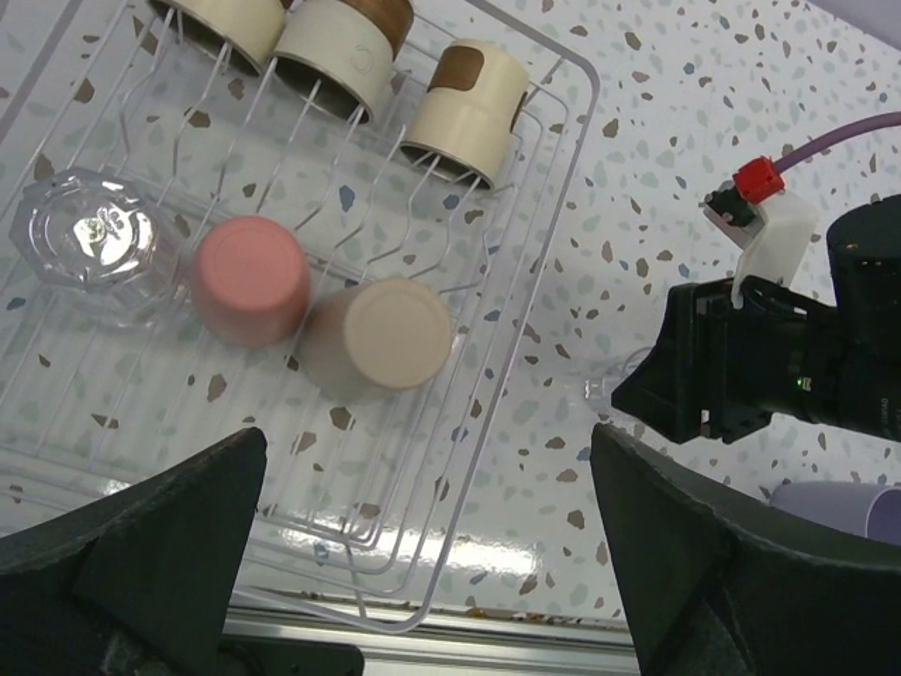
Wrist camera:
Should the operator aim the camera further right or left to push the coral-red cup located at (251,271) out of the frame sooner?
Right.
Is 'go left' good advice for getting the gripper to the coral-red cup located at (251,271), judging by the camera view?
Yes.
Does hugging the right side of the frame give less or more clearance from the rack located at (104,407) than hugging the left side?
More.
